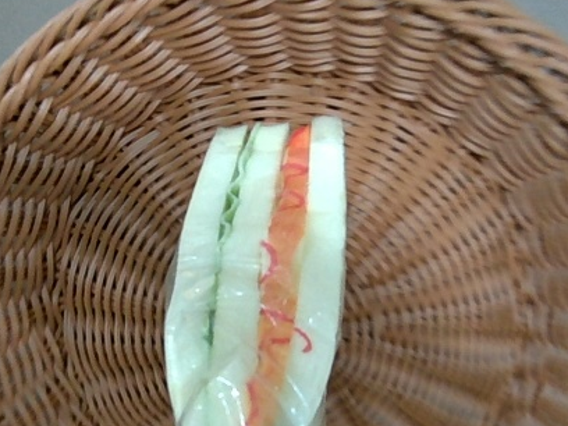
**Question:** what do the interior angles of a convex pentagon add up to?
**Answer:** they add up to 540 degrees.

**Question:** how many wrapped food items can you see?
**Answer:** just one

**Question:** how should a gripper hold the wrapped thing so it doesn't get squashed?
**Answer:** gently, with a light grip

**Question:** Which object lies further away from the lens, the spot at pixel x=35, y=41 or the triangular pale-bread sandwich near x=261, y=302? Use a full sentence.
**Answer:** Measured from the camera, the farther of the spot at pixel x=35, y=41 and the triangular pale-bread sandwich near x=261, y=302 is the spot at pixel x=35, y=41.

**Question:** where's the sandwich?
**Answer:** the sandwich is in the wicker basket.

